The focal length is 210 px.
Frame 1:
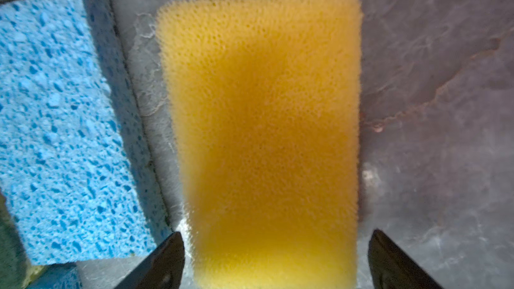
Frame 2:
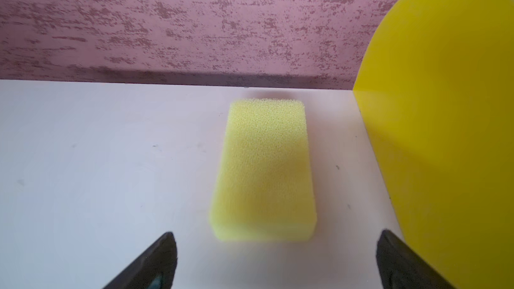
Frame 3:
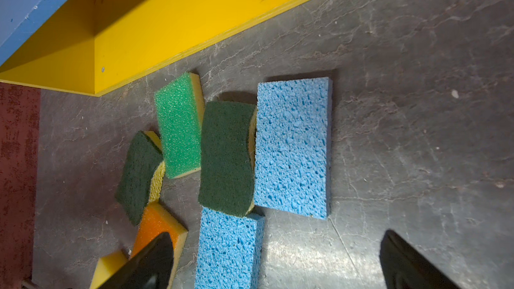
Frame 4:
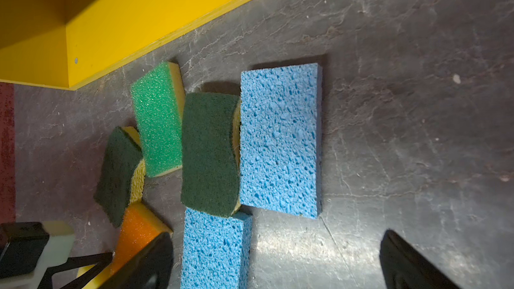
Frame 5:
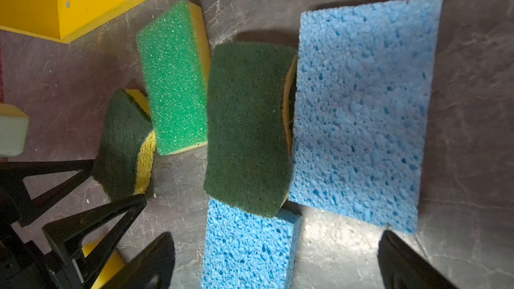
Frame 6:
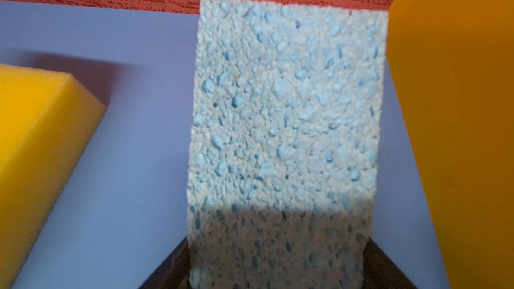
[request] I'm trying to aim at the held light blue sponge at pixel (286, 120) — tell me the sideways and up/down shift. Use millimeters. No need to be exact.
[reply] right 6 millimetres / up 55 millimetres
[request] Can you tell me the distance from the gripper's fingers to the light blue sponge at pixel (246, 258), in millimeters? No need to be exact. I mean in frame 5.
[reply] 86 millimetres
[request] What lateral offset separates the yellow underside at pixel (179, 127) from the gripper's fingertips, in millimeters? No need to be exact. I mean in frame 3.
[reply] left 116 millimetres
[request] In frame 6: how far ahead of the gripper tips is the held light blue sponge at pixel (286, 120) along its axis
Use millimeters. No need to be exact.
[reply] 5 millimetres
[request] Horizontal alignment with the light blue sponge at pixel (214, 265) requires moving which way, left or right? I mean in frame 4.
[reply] left
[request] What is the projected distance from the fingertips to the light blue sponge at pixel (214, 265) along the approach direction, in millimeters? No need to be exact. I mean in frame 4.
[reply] 70 millimetres
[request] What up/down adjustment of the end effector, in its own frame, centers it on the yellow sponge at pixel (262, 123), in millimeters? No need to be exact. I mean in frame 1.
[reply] up 49 millimetres
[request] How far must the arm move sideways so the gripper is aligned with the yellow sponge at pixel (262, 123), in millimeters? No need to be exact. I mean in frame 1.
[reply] left 3 millimetres
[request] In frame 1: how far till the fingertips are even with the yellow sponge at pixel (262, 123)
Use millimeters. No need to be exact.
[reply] 15 millimetres
